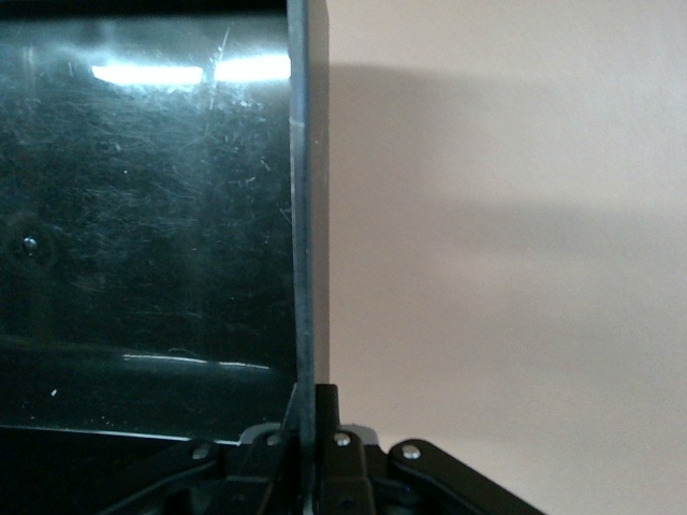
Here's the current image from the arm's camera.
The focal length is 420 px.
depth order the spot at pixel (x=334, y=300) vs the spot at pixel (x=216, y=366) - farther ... The spot at pixel (x=334, y=300).
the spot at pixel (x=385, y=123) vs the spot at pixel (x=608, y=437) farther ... The spot at pixel (x=608, y=437).
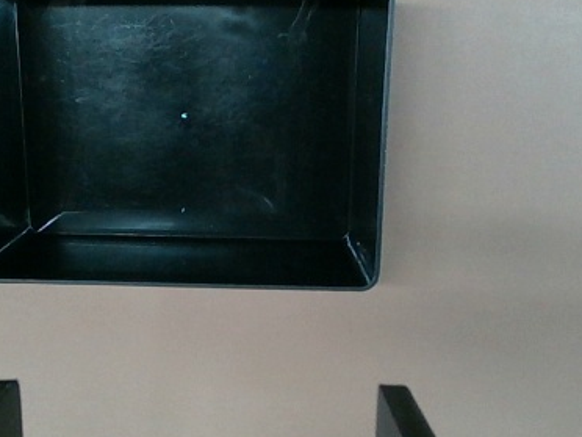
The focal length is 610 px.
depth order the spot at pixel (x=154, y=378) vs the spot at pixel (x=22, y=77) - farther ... The spot at pixel (x=154, y=378).
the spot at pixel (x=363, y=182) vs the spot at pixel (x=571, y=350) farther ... The spot at pixel (x=571, y=350).
